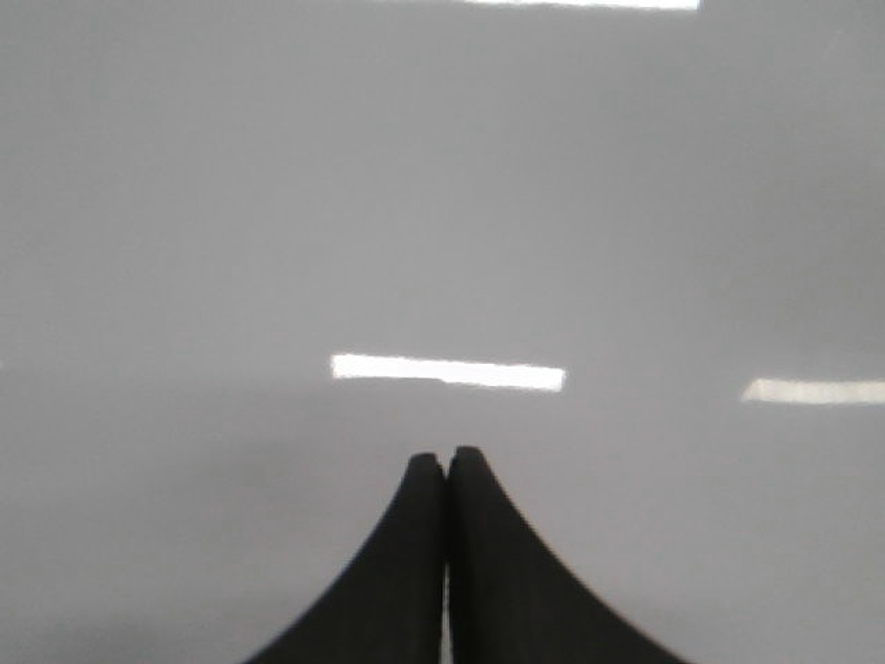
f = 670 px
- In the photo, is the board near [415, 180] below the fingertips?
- No.
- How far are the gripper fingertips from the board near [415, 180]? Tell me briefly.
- Straight-line range from the fingertips to the board near [415, 180]: 112mm.
